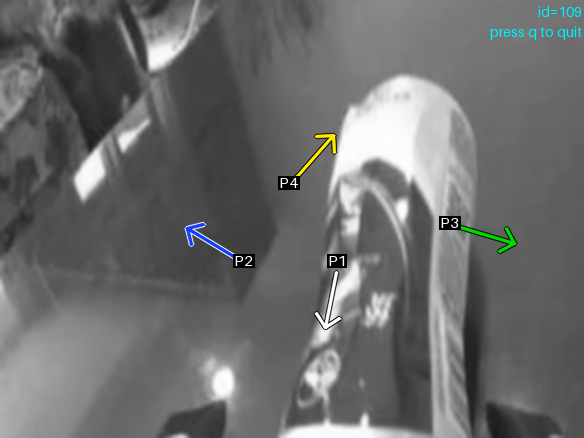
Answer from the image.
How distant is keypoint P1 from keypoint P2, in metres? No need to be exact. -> about 0.19 meters
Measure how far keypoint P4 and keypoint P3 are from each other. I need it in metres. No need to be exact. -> about 0.15 meters
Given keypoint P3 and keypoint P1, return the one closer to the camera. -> keypoint P1
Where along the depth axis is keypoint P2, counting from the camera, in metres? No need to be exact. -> about 0.37 meters
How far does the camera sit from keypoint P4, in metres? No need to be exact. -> about 0.40 meters
